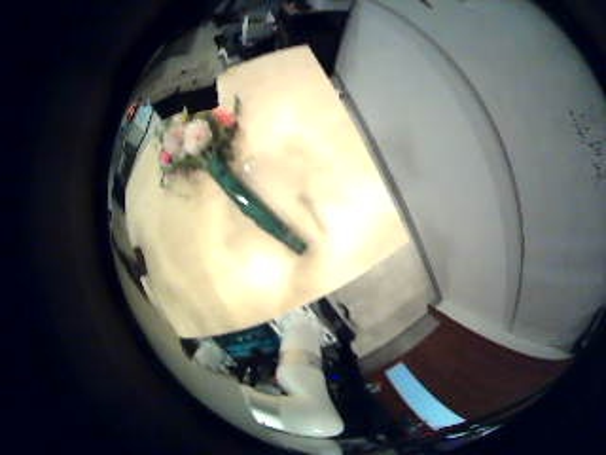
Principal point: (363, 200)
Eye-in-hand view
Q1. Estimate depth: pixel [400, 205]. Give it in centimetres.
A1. roughly 111.9 centimetres

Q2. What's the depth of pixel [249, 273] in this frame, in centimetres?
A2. roughly 23.8 centimetres

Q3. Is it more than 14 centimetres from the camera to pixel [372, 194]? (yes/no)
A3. yes

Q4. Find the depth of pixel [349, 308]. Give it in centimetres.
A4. roughly 95.7 centimetres

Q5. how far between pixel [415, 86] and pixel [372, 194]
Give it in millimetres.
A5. roughly 623 millimetres

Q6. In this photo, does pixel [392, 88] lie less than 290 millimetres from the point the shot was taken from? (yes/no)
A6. no

